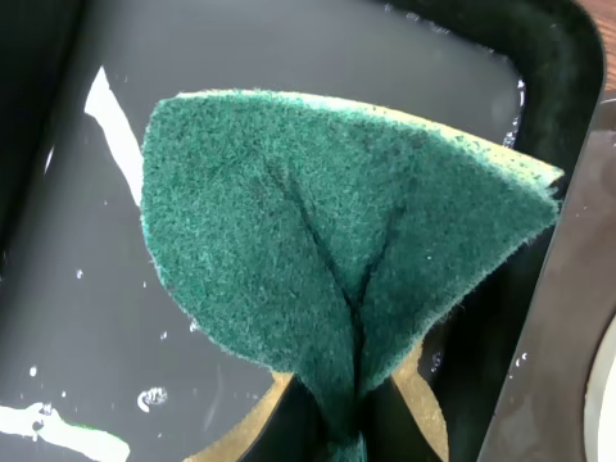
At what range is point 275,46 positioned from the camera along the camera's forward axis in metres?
0.163

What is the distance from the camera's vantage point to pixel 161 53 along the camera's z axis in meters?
0.159

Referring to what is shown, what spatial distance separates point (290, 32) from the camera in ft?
0.533

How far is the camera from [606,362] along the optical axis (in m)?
0.178

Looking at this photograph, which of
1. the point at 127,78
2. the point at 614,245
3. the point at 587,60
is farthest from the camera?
the point at 614,245

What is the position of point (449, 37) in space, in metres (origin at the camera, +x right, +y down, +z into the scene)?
(0.059, -0.080, 0.167)

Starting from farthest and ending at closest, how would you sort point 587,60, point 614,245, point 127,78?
point 614,245
point 127,78
point 587,60

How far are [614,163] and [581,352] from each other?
0.289 ft

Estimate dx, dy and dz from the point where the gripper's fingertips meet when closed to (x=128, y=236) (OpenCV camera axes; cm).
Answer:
(-7.4, -3.2, 6.7)

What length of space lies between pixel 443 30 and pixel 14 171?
6.62 inches

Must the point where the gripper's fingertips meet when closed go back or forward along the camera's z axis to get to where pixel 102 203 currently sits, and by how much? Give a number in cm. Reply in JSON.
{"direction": "forward", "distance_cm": 6.6}

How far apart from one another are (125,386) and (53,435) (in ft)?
0.103

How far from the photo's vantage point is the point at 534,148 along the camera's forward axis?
15.7 cm

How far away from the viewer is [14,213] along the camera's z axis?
0.156 meters

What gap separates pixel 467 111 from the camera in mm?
170

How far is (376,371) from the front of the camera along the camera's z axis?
2.90 inches

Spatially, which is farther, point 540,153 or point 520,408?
point 520,408

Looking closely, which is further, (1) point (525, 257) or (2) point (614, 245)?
(2) point (614, 245)

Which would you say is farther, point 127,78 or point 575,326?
point 575,326

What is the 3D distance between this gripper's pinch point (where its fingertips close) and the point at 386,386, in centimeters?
2.0

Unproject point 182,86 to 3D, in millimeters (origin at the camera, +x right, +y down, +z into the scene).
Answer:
(-47, -54, 161)

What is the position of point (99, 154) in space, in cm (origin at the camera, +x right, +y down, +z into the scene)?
(-7.6, -2.8, 16.0)

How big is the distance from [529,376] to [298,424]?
0.158m

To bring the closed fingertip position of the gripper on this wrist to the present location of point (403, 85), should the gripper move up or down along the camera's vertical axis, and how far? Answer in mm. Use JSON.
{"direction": "up", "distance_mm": 93}

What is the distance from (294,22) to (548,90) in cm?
10.3

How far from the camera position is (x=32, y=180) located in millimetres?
158

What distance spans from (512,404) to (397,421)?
14.9cm
